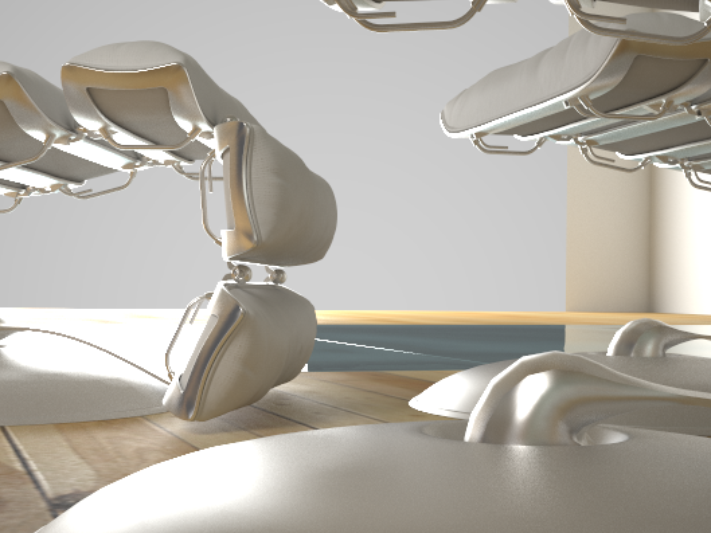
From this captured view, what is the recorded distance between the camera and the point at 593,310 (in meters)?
8.03

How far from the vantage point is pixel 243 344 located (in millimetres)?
1135

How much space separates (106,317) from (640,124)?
12.9 feet

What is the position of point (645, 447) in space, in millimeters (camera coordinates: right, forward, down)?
(145, 597, 91)

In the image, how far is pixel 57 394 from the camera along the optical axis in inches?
49.2

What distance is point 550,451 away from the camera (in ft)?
1.89

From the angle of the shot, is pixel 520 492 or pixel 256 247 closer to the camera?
pixel 520 492

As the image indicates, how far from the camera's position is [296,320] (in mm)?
1429

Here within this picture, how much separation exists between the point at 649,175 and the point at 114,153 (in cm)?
715

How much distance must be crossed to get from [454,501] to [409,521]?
0.09ft

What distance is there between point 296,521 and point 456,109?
1.20 m

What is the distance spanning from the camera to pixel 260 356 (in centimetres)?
116

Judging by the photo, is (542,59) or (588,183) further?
(588,183)

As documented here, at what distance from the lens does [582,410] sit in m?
0.61

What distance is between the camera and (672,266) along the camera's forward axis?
795 centimetres

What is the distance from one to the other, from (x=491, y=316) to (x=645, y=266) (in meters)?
2.21

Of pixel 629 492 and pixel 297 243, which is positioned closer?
pixel 629 492

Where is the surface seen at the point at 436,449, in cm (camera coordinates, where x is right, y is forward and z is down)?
(4, 59, 9)

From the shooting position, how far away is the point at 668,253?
799cm

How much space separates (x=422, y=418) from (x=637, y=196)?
23.3 ft

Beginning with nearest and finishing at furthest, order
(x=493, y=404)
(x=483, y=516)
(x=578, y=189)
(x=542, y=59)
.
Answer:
(x=483, y=516) < (x=493, y=404) < (x=542, y=59) < (x=578, y=189)

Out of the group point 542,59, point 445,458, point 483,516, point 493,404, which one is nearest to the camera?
point 483,516

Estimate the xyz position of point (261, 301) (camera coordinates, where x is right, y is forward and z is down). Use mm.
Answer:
(-101, 1274, 38)
